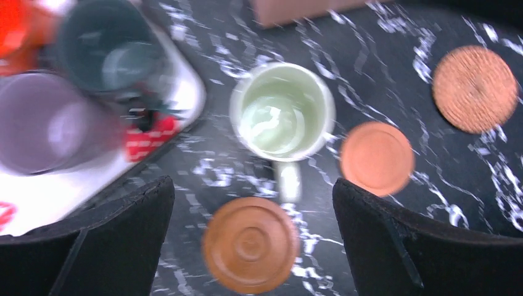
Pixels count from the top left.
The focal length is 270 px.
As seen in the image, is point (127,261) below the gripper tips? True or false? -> True.
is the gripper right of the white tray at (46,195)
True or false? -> True.
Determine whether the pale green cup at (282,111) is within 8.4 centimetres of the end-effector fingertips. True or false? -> False.
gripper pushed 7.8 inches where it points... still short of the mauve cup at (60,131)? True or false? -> False.
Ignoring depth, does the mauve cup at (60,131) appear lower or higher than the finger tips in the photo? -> Higher.
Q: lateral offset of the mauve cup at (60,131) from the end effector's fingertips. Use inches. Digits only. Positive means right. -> -7.3
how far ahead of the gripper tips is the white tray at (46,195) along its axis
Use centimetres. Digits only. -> 7.2
